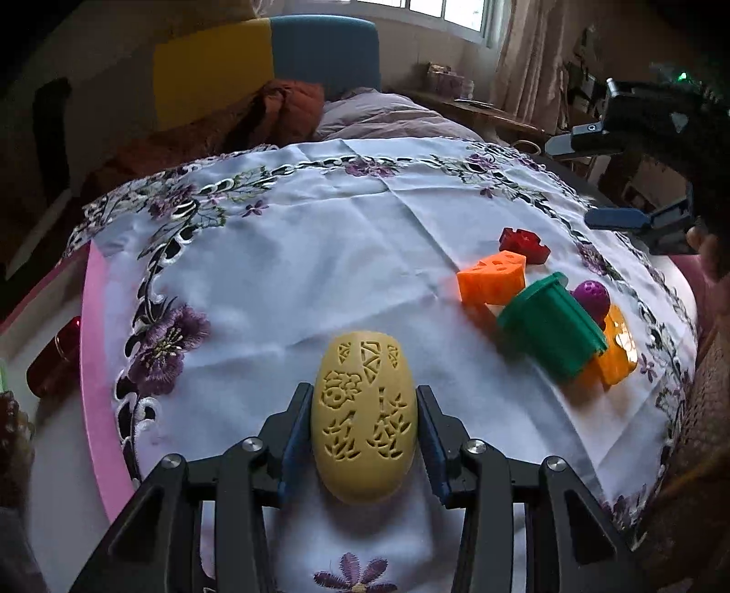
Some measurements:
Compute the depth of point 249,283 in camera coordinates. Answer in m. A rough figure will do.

Approx. 0.16 meters.

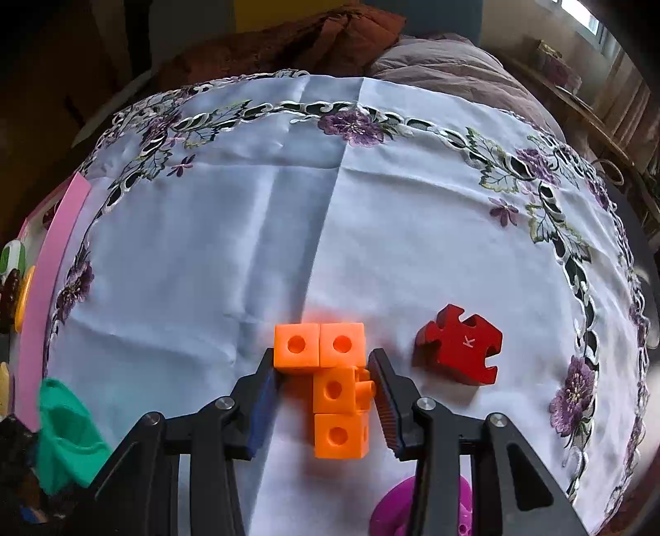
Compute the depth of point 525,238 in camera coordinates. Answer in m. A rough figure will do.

Approx. 0.14 meters.

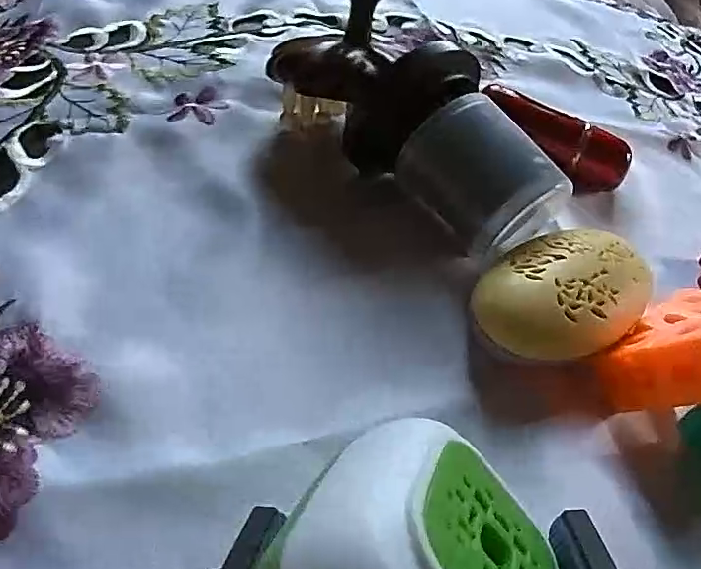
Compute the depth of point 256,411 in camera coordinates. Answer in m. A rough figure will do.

Approx. 0.14 meters.

